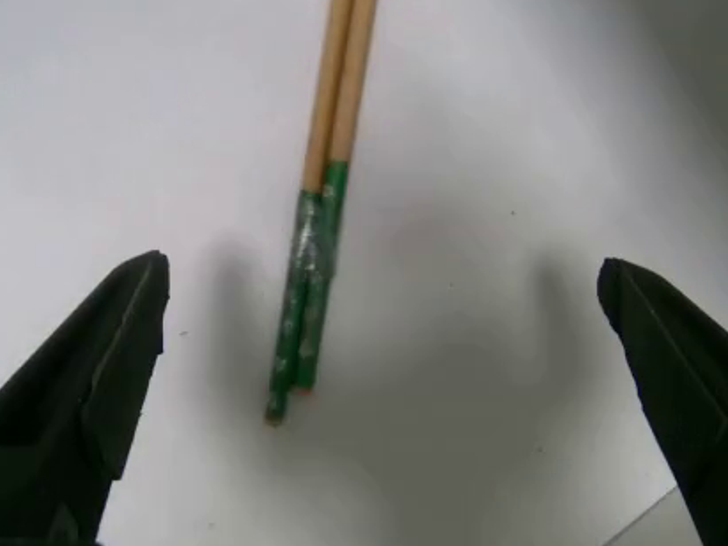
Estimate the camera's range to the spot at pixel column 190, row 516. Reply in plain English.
I'd estimate 7 inches.
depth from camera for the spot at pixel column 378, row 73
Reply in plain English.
Estimated at 7 inches.
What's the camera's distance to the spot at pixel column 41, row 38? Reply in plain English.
Roughly 7 inches.
